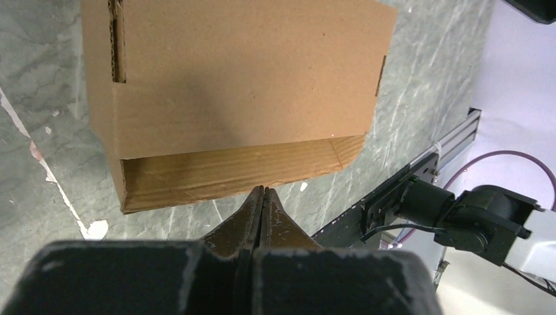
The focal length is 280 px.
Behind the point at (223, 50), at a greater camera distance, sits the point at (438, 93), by 0.286 meters.
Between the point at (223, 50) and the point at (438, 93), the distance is 0.390 meters.
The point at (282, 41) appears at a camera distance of 0.145 meters.
